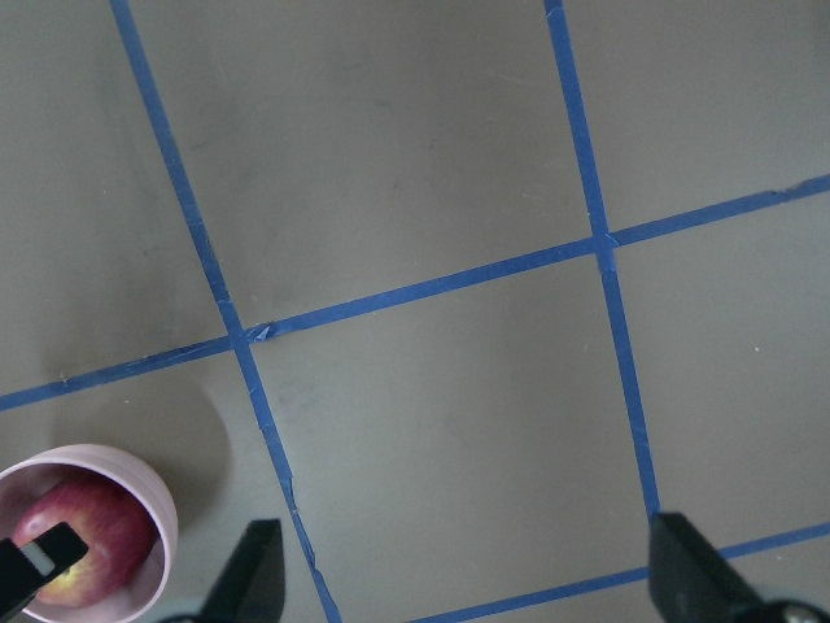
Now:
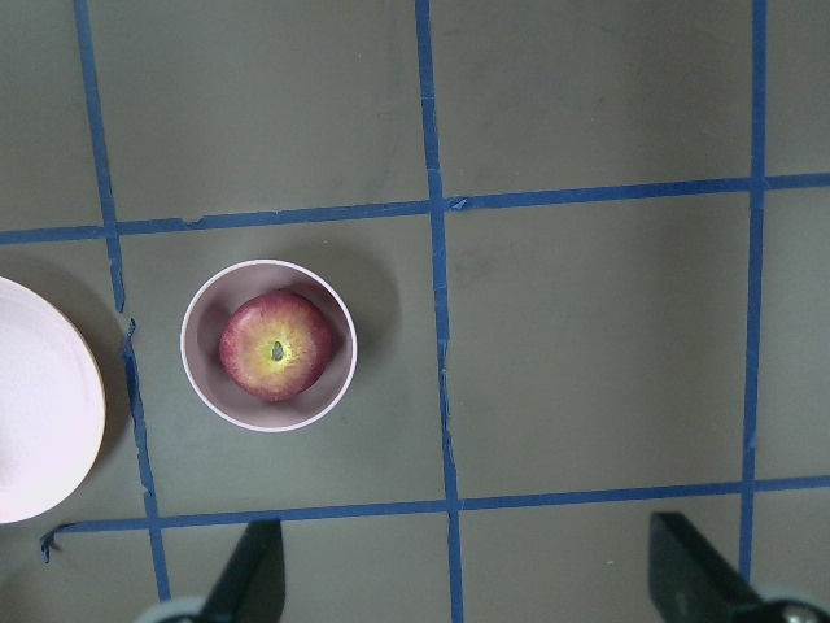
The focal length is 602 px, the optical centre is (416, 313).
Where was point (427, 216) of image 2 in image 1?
[231, 352]
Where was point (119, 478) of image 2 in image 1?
out of view
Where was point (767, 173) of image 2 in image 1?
[611, 228]
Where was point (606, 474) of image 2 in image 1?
[502, 583]
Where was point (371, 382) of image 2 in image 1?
[220, 536]
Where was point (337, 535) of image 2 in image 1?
out of view
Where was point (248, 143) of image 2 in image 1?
[10, 313]
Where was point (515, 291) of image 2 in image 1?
[351, 413]
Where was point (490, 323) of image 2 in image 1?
[333, 453]
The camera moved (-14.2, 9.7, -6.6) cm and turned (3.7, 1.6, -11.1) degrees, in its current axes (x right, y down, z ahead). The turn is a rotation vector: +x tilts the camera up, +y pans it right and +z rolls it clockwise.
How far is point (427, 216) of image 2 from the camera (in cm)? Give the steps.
Match in image 1: (231, 352)
Lens distortion: small
Corrected for the turn = (231, 352) rotated by (-3.7, -1.6, 11.1) degrees = (204, 353)
Parallax in x = 204 - 427 = -223 px
Pixels from centre = 204 - 416 = -212 px
Depth = (focal length * move right - pixels from centre * move ahead) / parallax = (602 * (-14.2) - (-212) * (-6.6)) / (-223) = (-8548.4 - 1399.2) / (-223) = -9947.6 / (-223) = 44.6 cm
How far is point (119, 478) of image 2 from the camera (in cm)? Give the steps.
Match in image 1: out of view, so can't triangulate
Estimated depth: about 48.3 cm
